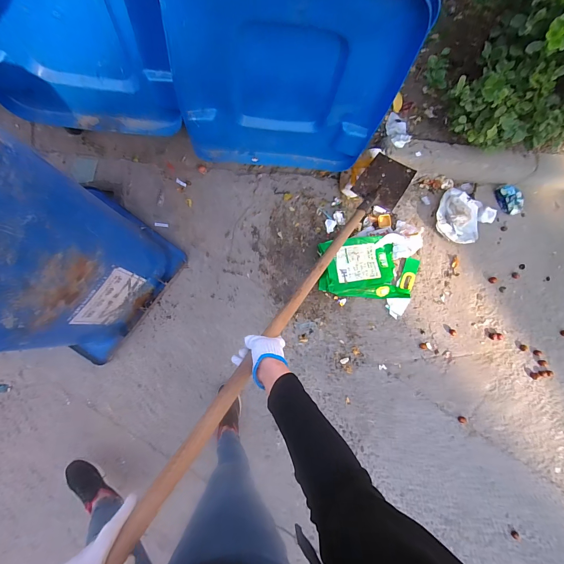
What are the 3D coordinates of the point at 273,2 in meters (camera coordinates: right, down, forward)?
(-0.017, -0.562, 0.609)

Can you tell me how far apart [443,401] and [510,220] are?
3.372 ft

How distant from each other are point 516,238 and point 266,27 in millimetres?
1657

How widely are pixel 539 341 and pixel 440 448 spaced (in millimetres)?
775

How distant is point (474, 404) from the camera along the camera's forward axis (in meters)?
1.475

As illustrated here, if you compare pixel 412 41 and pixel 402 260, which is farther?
pixel 402 260

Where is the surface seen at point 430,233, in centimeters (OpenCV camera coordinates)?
(77.0, -25.4, 157.5)

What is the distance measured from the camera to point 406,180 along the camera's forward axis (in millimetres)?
1274

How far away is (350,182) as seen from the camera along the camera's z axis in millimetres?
1434

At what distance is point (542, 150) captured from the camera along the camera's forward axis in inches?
57.90

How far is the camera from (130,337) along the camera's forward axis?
129.6cm

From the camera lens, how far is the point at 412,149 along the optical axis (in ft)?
4.642

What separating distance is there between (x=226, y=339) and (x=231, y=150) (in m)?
0.777

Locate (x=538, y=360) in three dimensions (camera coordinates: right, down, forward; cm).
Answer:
(133.0, 40.6, 156.9)

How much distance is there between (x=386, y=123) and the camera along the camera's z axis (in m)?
1.513

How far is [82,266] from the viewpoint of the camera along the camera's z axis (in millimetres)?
751

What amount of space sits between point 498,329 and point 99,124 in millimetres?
1962

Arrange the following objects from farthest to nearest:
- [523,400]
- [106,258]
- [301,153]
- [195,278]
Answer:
[523,400]
[195,278]
[301,153]
[106,258]

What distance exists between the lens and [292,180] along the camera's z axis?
148.0cm

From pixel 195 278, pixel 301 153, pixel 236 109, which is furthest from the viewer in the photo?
pixel 195 278

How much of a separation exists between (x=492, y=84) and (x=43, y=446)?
7.045ft

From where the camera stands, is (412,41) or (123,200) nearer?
(412,41)
